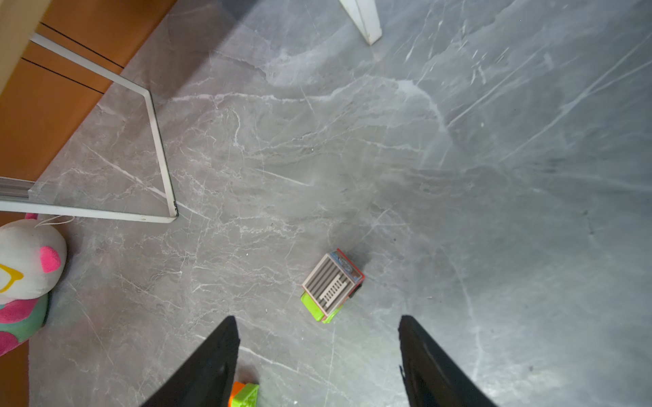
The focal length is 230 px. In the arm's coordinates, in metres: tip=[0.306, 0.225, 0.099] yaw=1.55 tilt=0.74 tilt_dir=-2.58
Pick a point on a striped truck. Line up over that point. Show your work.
Striped truck: pixel (331, 285)
Going straight down, the gripper lands at: (372, 286)
Gap right in the picture ~ -0.018 m
Gap up in the picture ~ 0.005 m
Picture right, in the arm's axes = (cos(yaw), sin(yaw)) = (cos(1.55), sin(1.55)) = (0.021, 1.000)
Picture up, in the arm's axes = (-sin(yaw), cos(yaw)) = (-1.000, 0.021)
Move = gap right * picture right + gap up * picture up = -0.018 * (0.021, 1.000) + 0.005 * (-1.000, 0.021) = (-0.005, -0.018) m
New position = tip + move = (0.306, 0.225) + (-0.005, -0.018) = (0.301, 0.207) m
Length of the move = sqrt((-0.005)**2 + (-0.018)**2) = 0.019 m
Lined up already (within 0.02 m)? 0.019 < 0.02, so yes
